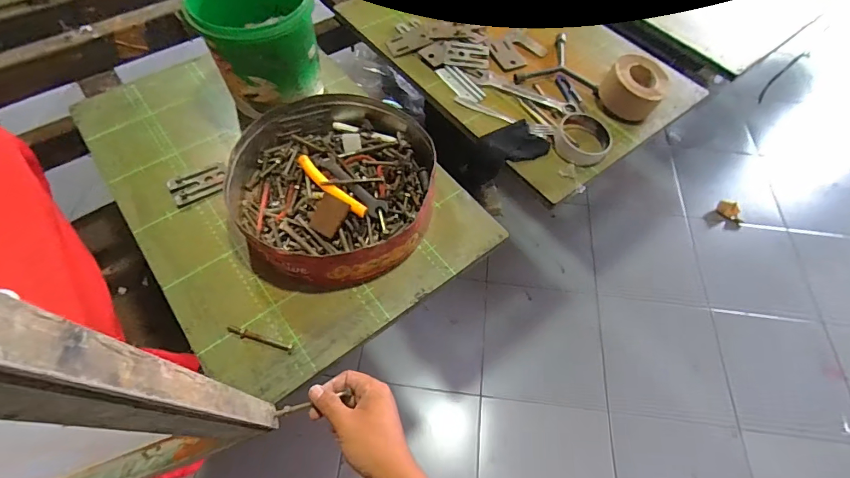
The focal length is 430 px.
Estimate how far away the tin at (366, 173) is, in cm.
57.7
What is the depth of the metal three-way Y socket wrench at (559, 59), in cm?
76.8
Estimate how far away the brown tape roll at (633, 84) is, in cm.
69.7
